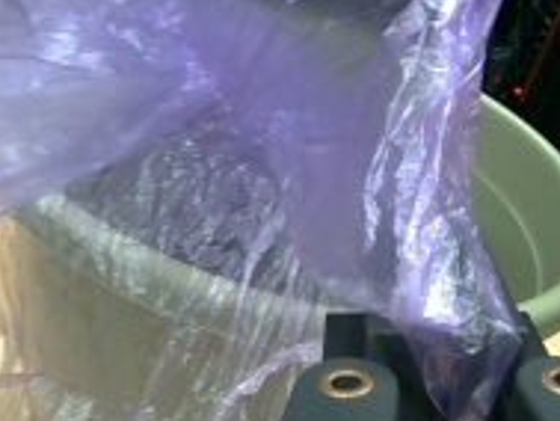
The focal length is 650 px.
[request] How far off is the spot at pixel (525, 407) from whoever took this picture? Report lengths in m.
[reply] 0.064
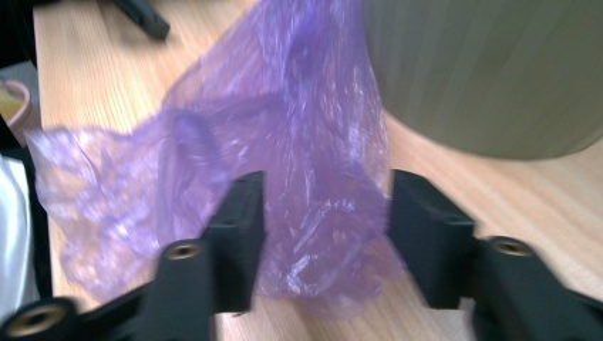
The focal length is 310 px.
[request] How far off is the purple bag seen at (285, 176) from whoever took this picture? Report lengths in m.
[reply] 0.162
